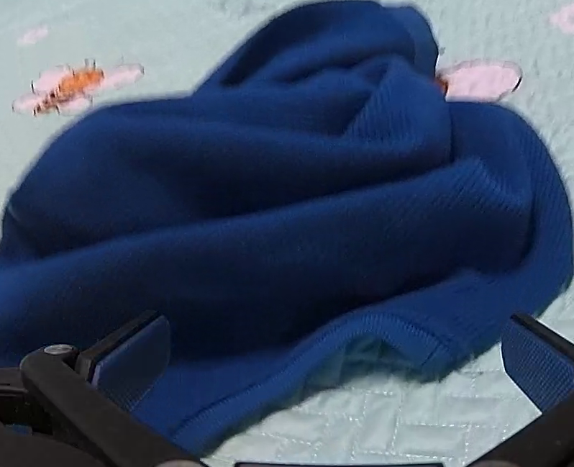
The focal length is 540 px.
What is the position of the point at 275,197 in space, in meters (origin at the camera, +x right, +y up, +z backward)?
(-0.005, 0.014, -0.217)

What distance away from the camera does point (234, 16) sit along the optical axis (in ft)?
1.730

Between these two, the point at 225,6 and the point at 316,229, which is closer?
the point at 316,229

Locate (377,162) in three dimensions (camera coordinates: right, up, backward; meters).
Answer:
(0.037, 0.029, -0.217)

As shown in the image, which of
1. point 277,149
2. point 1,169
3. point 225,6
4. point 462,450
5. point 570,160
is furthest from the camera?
point 225,6

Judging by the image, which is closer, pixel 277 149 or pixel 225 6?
pixel 277 149

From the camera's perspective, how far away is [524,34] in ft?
1.327

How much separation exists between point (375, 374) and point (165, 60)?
14.67 inches

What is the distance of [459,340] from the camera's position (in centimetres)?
20.5

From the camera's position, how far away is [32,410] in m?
0.084

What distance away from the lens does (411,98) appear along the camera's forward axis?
0.780ft

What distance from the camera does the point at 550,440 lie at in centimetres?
6.3

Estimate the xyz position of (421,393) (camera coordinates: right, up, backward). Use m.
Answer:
(0.051, -0.063, -0.199)

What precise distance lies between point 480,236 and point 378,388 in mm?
77

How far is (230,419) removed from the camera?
0.661 ft

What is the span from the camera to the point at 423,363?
20.2 centimetres

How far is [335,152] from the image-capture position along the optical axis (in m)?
0.215

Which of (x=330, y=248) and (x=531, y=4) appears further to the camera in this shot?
(x=531, y=4)

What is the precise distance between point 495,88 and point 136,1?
492 mm

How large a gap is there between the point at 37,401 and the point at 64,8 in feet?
2.478

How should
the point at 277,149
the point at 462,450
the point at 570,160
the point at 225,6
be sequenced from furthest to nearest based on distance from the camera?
the point at 225,6 > the point at 570,160 > the point at 277,149 > the point at 462,450

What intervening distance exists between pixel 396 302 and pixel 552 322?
69 mm

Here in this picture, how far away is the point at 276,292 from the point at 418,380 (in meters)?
0.066
